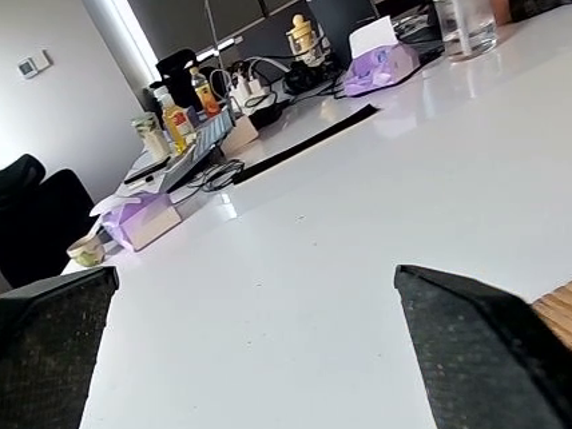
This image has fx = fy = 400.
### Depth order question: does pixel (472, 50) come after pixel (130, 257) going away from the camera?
yes

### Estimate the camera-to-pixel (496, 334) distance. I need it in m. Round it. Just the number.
0.06

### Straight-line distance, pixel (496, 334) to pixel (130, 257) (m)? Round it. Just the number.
0.66

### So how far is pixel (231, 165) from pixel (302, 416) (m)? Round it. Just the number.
0.67

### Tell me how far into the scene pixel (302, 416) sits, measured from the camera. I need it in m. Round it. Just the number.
0.24

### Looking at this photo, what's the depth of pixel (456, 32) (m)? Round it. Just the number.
0.74

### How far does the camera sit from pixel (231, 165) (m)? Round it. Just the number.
0.86

